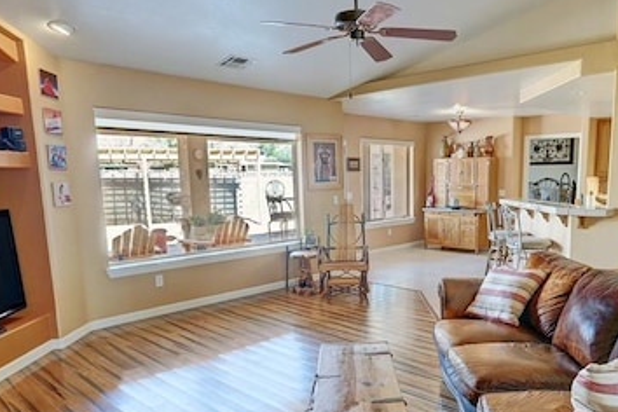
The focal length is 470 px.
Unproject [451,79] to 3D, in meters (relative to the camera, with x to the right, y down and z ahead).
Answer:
(1.76, -1.52, 5.67)

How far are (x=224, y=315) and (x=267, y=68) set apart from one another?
275cm

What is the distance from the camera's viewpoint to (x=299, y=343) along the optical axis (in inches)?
165

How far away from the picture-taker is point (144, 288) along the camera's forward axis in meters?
5.32

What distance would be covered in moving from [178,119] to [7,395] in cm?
305

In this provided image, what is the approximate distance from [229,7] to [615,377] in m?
3.83

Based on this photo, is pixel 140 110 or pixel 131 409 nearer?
pixel 131 409

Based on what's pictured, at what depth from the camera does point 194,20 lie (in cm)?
430

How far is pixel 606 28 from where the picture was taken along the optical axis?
4.47 m

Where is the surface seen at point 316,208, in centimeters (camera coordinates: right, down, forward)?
(16, 6, 673)

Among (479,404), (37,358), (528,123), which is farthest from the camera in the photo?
(528,123)

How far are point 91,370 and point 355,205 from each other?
4897mm

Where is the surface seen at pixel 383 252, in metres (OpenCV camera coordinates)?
(1.46, 0.90, 8.81)

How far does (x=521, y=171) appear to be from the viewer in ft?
27.2

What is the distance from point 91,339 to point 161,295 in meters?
0.91

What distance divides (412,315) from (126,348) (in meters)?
2.73

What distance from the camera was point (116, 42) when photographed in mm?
4571

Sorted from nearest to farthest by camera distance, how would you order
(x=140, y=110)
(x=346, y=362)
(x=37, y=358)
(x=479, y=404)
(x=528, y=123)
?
(x=479, y=404) < (x=346, y=362) < (x=37, y=358) < (x=140, y=110) < (x=528, y=123)

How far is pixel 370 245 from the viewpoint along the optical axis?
29.1ft

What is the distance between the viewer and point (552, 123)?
7890 mm

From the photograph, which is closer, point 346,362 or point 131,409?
point 346,362

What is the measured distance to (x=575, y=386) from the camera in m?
1.59
